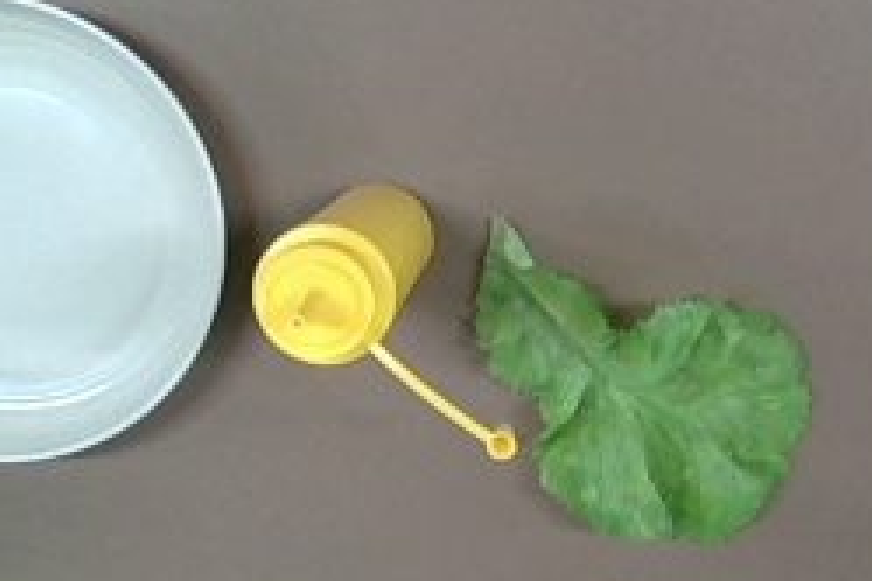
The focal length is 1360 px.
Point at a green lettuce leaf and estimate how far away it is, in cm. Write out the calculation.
Position in the image: (677, 411)
Edges: (486, 353), (791, 457)
Span in pixels = sqrt((791 - 486)^2 + (457 - 353)^2) = 322 px
Real span: about 14.0 cm
Depth = focal length * real span / span in pixels = 1360 * 14.0 / 322 = 59.1 cm
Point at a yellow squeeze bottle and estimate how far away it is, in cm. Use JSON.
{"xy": [334, 281], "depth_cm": 43.4}
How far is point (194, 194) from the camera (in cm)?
56.3
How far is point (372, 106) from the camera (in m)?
0.57
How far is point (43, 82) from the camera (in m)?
0.56
